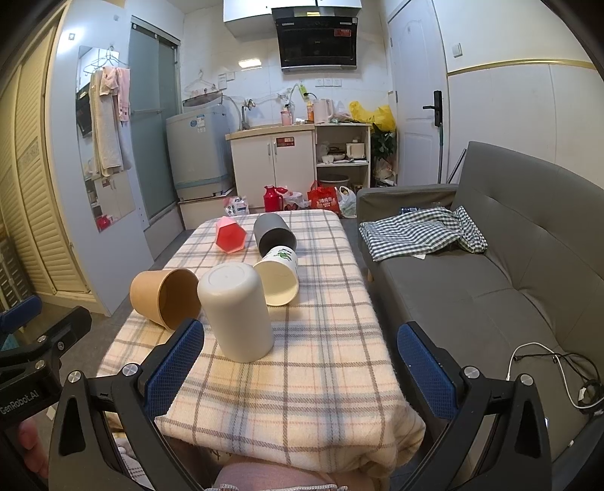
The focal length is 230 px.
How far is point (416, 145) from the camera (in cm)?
156.0
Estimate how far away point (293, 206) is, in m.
1.816
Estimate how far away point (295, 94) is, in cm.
189.8
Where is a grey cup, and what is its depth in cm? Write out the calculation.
Pixel: (274, 234)
Opposite edges: (254, 237), (290, 229)
Apparent size = √((290 − 254)² + (237 − 229)²) = 37 px
Actual size ≈ 6.7 cm
Depth = focal length × actual size ÷ apparent size = 230 × 6.7 ÷ 37 = 41.6 cm
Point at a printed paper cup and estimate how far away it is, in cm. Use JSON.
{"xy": [278, 275], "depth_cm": 32.2}
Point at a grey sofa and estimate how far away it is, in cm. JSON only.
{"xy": [491, 295], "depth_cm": 55.7}
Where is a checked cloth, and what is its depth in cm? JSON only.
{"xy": [419, 230], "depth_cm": 86.7}
